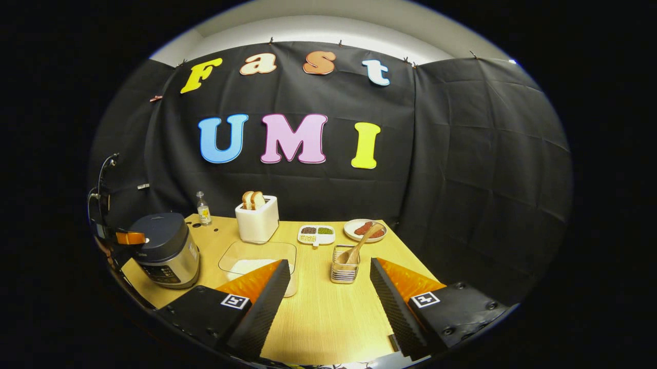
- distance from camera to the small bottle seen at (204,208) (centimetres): 64.4
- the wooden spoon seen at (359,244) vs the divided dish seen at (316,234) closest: wooden spoon
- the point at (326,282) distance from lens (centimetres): 41.6
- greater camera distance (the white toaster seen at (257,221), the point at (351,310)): white toaster seen at (257,221)
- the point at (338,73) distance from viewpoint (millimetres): 805
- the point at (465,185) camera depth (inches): 28.8
